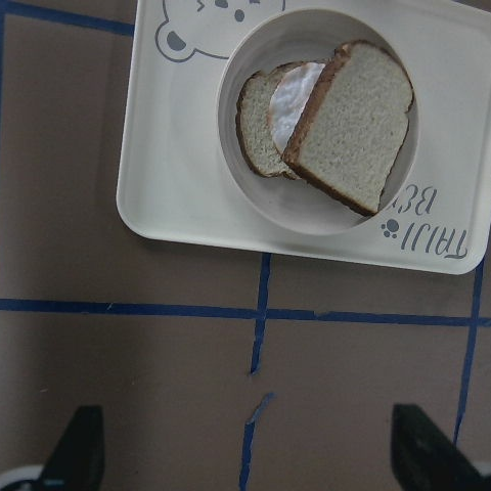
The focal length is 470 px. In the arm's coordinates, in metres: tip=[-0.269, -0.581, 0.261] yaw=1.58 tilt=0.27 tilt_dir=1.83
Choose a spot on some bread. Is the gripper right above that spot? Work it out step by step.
Bread: at (345, 142)
Going straight down, the gripper lands at: (144, 301)
Offset right in the picture ~ 0.165 m
Offset up in the picture ~ 0.131 m
Picture right, in the arm's axes = (cos(yaw), sin(yaw)) = (cos(1.58), sin(1.58)) = (-0.009, 1.000)
Picture up, in the arm's axes = (-sin(yaw), cos(yaw)) = (-1.000, -0.009)
Move = offset right * picture right + offset up * picture up = 0.165 * (-0.009, 1.000) + 0.131 * (-1.000, -0.009) = (-0.132, 0.164) m
Target = tip + move = (-0.269, -0.581) + (-0.132, 0.164) = (-0.401, -0.417) m
Distance to move = sqrt((-0.132)**2 + 0.164**2) = 0.211 m
Lined up (within 0.02 m)? 0.211 >= 0.02, so no
